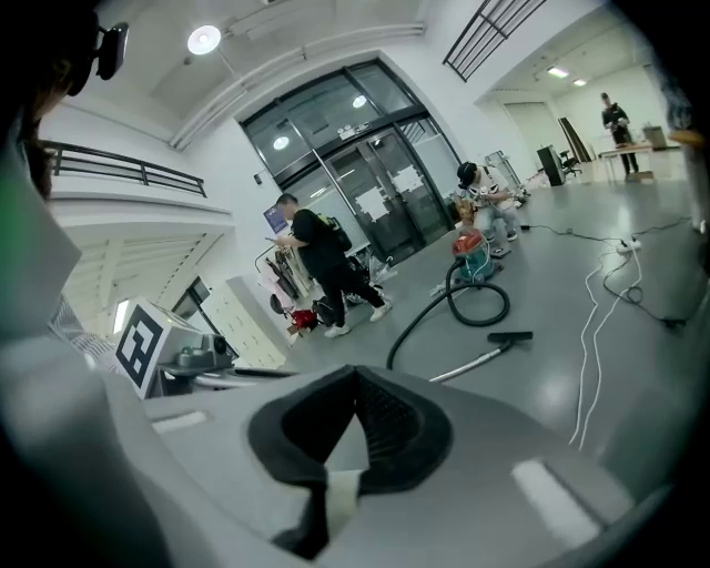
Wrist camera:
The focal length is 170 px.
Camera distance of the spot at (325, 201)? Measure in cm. 302 cm
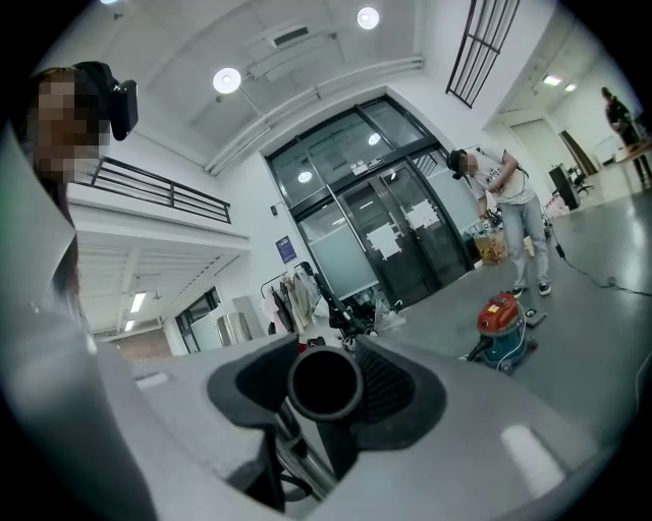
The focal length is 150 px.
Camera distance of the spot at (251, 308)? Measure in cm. 292 cm
